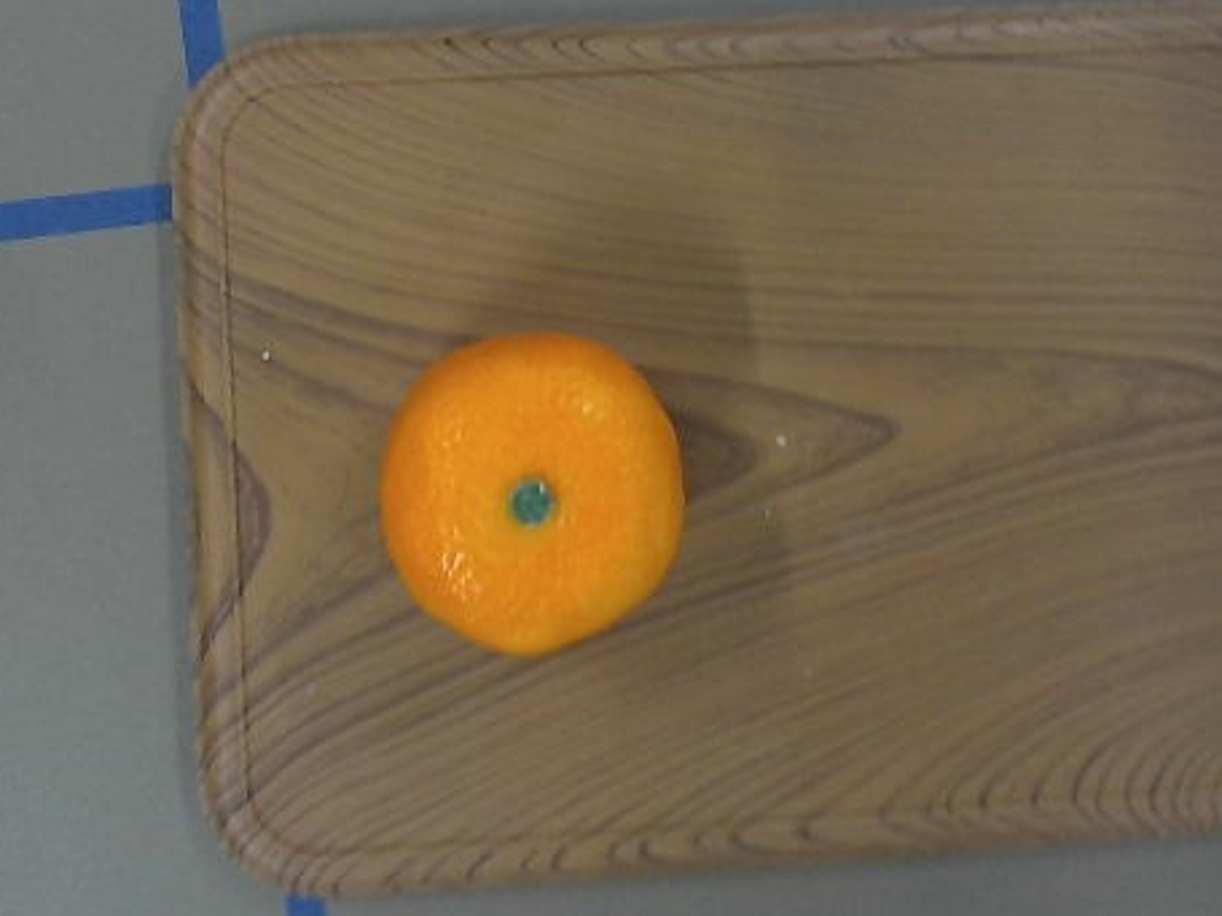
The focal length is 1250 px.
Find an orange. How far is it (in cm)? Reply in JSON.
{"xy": [533, 482], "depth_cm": 26.6}
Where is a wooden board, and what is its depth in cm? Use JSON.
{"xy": [962, 286], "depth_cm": 32.7}
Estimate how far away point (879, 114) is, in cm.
32.6
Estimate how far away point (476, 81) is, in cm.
32.1
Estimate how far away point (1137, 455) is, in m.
0.33
